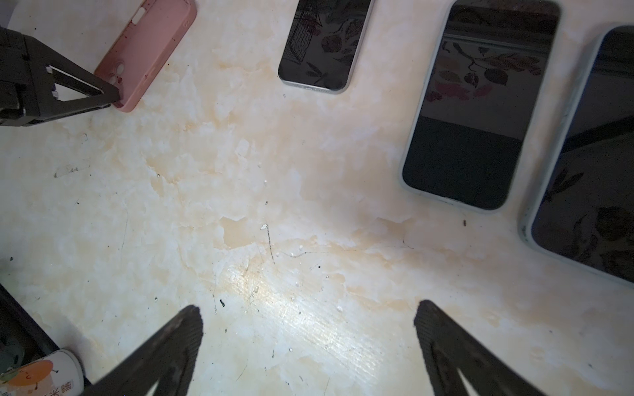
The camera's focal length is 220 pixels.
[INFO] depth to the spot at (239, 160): 22.4 centimetres
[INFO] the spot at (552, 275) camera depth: 14.8 centimetres
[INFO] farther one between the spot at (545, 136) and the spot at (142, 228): The spot at (142, 228)
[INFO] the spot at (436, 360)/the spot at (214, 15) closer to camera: The spot at (436, 360)
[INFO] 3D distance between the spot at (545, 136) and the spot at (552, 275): 9.0 centimetres
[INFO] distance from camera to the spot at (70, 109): 22.5 centimetres
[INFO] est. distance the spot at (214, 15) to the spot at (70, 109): 17.6 centimetres
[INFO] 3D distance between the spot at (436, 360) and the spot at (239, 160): 20.3 centimetres
